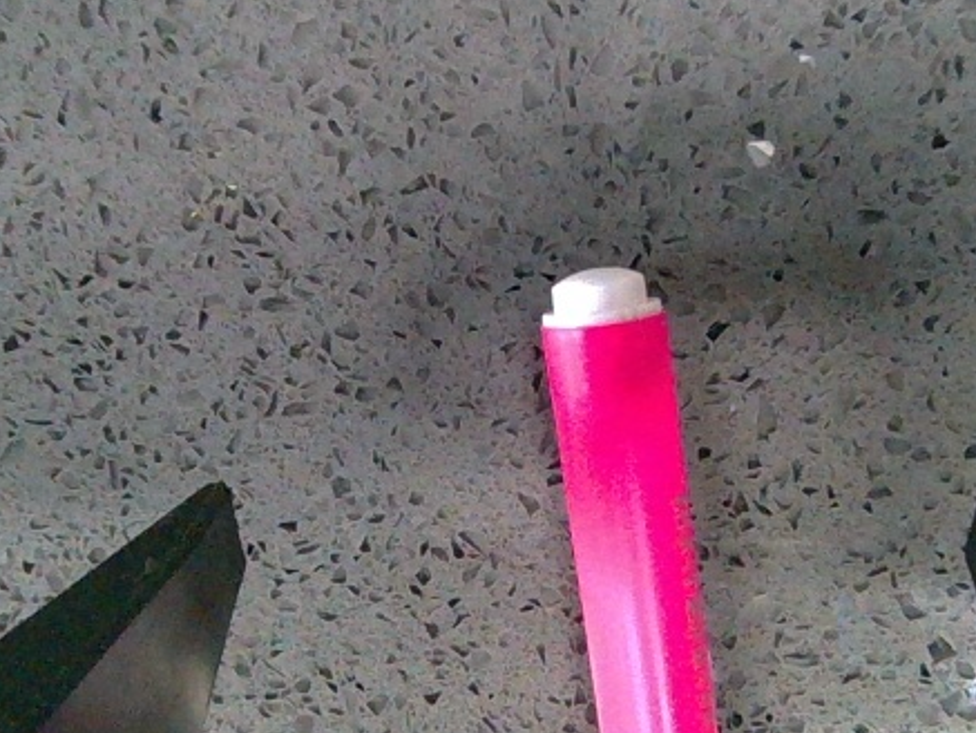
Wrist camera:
Question: gap between jaw tips and the pink pen at pixel (x=633, y=550)? Reply in plain English.
Answer: The fingertips are 0.01m from the pink pen at pixel (x=633, y=550).

